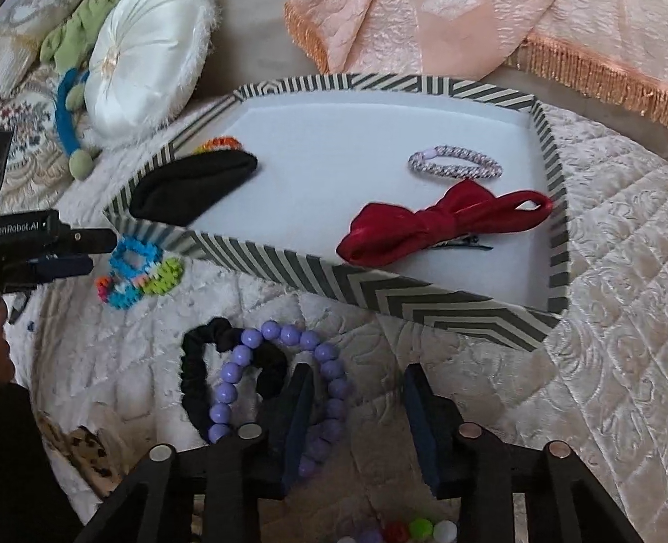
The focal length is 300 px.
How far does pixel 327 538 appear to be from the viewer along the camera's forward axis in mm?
83

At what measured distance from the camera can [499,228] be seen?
125mm

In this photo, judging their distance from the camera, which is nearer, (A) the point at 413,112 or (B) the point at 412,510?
(B) the point at 412,510

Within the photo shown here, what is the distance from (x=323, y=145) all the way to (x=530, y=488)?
256 millimetres

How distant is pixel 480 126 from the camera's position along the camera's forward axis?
0.224m

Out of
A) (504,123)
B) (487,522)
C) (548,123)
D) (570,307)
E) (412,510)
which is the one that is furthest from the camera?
(504,123)

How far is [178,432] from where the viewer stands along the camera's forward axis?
0.401ft

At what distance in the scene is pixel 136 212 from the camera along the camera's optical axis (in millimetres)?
182

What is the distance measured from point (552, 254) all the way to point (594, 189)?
0.416 ft

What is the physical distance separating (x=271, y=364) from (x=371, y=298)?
0.172ft

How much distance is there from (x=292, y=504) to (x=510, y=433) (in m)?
0.095

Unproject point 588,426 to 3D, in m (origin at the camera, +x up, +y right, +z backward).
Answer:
(-0.066, 0.112, -0.085)

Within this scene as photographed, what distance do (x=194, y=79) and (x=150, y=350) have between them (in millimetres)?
427

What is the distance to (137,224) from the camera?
0.187m

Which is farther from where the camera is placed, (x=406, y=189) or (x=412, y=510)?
(x=406, y=189)

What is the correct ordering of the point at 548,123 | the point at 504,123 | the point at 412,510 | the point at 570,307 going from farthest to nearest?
the point at 504,123, the point at 548,123, the point at 570,307, the point at 412,510

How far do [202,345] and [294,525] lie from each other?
0.325 feet

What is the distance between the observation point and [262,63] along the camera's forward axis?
17.50 inches

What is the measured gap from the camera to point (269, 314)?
15.6 centimetres

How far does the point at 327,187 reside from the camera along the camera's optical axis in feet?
0.674

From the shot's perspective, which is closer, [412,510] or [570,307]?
[412,510]

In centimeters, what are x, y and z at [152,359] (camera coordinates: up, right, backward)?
(-5.0, -10.9, -15.2)

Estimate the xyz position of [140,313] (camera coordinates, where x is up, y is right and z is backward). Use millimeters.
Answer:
(-26, -133, -177)
